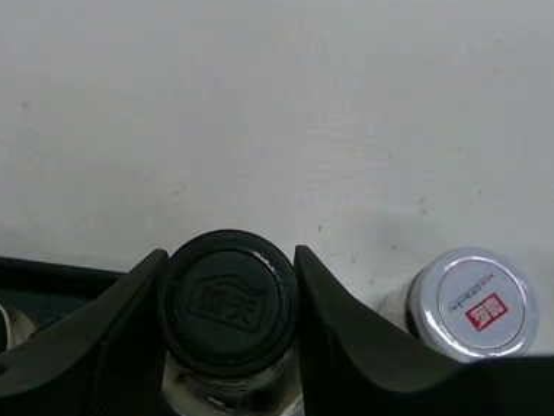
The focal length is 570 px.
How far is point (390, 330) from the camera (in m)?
0.09
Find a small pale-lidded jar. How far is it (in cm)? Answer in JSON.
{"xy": [467, 306], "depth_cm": 28.6}
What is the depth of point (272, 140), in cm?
42.4
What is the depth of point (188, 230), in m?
0.39
